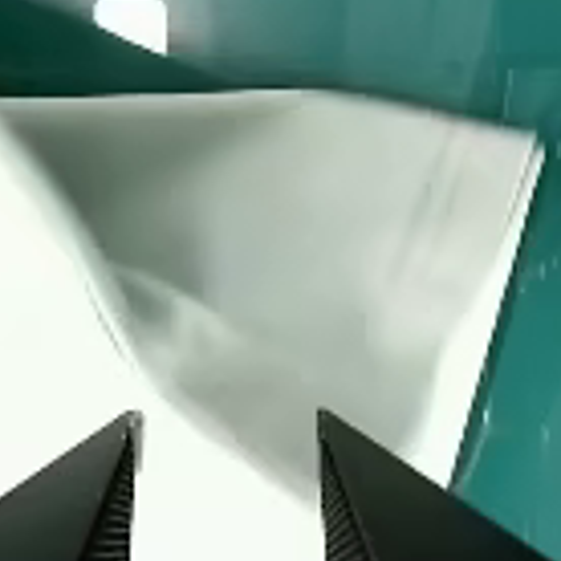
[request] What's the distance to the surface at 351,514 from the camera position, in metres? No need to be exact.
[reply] Depth: 0.15 m.
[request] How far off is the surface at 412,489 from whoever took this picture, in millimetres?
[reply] Roughly 138 mm.
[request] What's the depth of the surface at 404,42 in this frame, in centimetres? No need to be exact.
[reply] The camera is 25 cm from the surface at 404,42.
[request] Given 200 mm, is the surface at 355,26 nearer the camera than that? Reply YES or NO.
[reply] NO
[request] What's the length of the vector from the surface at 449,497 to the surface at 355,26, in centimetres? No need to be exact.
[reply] They're about 15 cm apart.
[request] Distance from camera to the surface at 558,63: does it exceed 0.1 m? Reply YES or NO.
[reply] YES
